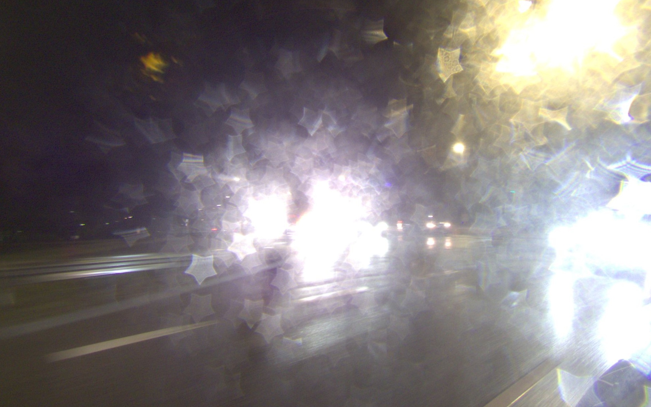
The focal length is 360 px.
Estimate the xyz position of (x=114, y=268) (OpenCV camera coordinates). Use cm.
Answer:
(-346, 101, 582)

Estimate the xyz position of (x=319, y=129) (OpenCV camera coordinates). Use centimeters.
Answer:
(-28, -334, 1665)

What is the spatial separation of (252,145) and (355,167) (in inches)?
1597

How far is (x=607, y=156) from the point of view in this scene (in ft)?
131

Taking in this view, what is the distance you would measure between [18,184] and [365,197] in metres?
56.2

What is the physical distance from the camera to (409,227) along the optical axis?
25.2m

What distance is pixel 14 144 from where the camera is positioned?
64.8 m

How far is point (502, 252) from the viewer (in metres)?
11.5

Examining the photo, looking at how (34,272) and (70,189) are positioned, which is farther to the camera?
(70,189)

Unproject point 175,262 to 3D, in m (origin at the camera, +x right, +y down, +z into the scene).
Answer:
(-3.00, 1.13, 7.13)

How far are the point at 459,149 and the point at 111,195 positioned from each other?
2287 inches

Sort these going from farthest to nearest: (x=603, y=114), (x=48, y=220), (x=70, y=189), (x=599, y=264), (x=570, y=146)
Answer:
1. (x=70, y=189)
2. (x=48, y=220)
3. (x=603, y=114)
4. (x=570, y=146)
5. (x=599, y=264)

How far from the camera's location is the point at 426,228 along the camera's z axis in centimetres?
2304

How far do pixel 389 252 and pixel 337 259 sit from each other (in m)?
2.56

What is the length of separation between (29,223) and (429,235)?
62.3 m

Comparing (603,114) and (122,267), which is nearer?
(122,267)

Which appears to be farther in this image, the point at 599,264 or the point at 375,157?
the point at 375,157

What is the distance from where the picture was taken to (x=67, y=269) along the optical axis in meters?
5.20

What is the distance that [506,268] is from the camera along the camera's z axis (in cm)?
859

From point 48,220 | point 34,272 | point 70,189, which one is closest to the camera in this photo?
point 34,272

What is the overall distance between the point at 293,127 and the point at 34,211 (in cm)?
5070

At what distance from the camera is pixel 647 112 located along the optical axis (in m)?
46.4

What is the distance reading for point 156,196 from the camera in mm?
63091
